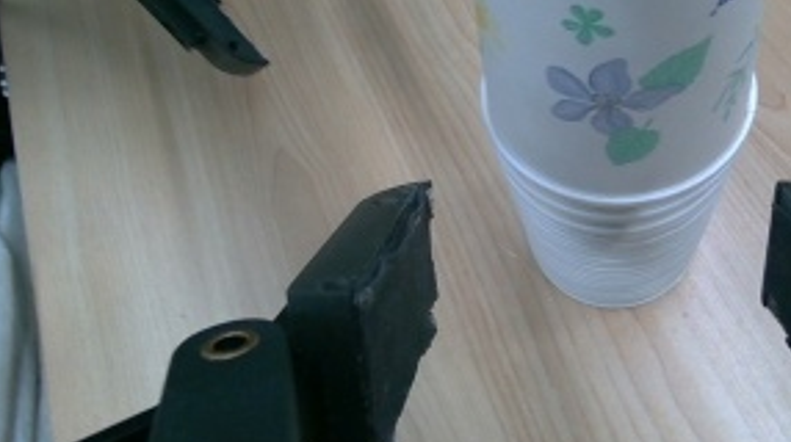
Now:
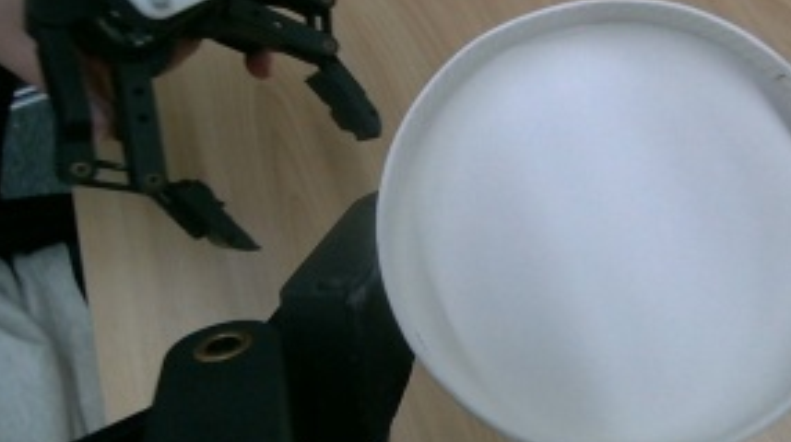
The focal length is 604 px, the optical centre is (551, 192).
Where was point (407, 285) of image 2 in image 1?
moved
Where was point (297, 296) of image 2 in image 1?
on the gripper
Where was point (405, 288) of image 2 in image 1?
moved
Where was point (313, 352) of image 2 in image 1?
on the gripper
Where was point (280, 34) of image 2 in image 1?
out of view
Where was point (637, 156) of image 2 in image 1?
out of view
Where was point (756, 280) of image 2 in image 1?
out of view
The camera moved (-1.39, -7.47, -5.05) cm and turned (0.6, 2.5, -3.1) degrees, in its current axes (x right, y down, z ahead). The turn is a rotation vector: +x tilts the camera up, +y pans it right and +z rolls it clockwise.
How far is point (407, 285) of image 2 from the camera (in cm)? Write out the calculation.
In image 1: it moved, so can't triangulate
Depth: about 7.4 cm
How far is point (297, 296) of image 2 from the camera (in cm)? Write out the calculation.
In image 1: it moves with the camera, so can't triangulate
Depth: about 6.8 cm
